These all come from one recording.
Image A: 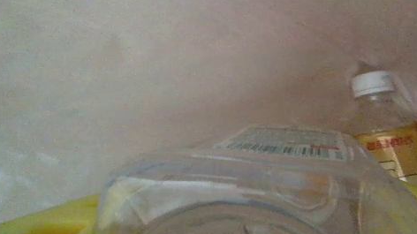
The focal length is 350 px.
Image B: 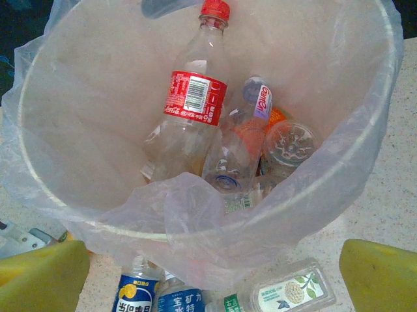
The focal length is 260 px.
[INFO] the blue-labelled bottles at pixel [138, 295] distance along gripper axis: 15.8cm
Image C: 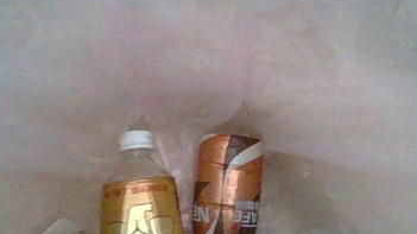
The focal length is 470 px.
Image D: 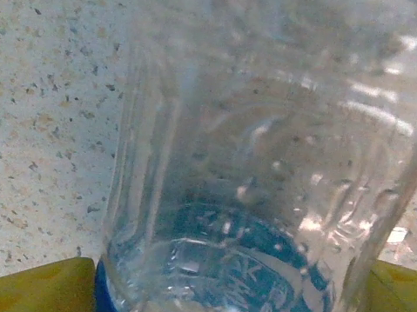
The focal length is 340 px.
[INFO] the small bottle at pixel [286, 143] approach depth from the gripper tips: 2.7cm
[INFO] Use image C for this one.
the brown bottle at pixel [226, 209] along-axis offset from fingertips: 22.0cm
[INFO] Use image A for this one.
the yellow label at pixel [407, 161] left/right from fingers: 10.8cm right
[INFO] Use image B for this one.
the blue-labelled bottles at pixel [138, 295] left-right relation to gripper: Left
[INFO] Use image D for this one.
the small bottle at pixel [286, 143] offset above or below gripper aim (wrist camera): 2.8cm up
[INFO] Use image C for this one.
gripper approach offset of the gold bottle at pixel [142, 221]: 20.5cm
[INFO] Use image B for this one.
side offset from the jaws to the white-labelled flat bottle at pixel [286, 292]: 9.2cm right
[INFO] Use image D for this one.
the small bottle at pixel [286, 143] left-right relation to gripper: Right
